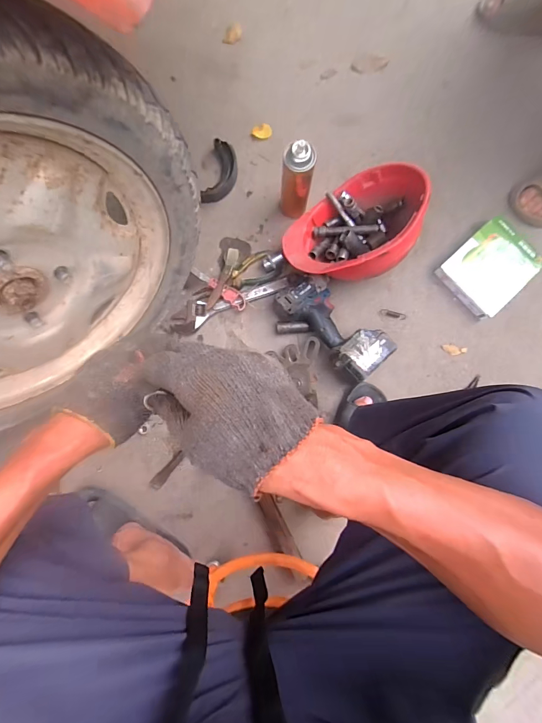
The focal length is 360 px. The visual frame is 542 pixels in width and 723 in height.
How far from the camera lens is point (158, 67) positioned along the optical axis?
807 mm

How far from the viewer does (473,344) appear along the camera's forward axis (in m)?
0.775

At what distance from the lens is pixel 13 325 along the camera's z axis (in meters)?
0.430

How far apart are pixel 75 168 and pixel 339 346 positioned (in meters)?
0.510

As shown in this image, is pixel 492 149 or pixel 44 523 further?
pixel 492 149

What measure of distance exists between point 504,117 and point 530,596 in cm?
95.8

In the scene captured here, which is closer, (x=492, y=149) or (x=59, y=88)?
(x=59, y=88)

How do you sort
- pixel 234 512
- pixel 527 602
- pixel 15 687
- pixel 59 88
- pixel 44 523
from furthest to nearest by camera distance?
pixel 234 512 → pixel 44 523 → pixel 15 687 → pixel 59 88 → pixel 527 602

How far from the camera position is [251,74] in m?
0.823

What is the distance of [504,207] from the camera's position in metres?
0.782

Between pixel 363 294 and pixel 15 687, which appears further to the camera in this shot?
pixel 363 294

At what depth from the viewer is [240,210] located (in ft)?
2.638

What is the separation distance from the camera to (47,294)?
434mm

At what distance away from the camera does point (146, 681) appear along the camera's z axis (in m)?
0.377

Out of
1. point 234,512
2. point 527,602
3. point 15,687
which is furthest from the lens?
point 234,512

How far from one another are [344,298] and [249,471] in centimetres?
62.3

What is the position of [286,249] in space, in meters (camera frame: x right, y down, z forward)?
(0.031, -0.222, 0.712)

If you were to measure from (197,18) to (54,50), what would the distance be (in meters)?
0.805

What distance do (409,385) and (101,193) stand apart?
0.661 m

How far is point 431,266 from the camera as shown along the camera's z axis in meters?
0.768

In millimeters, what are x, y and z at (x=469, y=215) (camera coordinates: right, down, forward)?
(438, -321, 790)

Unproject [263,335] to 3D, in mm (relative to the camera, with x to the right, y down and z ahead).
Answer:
(-16, -55, 764)

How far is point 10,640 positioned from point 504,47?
1.366 metres
